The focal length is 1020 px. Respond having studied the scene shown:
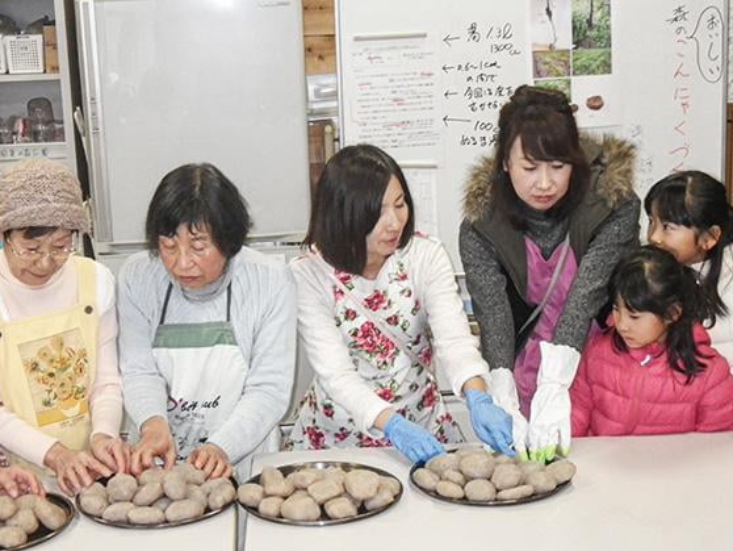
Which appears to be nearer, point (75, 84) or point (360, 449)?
point (360, 449)

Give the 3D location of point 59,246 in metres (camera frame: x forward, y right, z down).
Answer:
(1.71, -0.52, -0.05)

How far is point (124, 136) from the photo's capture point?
123 inches

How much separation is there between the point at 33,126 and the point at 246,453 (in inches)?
82.2

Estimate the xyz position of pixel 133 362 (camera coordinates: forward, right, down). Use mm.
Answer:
(1786, -410, 152)

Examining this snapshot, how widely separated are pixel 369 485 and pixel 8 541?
510mm

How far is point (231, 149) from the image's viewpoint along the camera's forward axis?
10.3ft

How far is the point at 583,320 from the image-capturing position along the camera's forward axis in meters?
1.90

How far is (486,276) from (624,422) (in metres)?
0.37

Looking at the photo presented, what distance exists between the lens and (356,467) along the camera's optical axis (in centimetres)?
164

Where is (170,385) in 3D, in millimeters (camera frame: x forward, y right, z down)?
(1821, -352, 198)

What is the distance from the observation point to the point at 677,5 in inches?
131

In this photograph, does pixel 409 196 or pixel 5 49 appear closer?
pixel 409 196

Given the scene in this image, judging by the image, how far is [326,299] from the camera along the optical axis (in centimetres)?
191

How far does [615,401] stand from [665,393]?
0.09 metres

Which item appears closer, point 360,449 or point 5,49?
point 360,449

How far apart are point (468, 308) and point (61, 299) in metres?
1.74

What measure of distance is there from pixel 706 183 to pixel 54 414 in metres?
1.34

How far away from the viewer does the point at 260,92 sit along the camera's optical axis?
10.3 feet

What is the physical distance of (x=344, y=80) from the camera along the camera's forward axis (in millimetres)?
3261

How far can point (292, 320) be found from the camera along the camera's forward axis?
1.81m
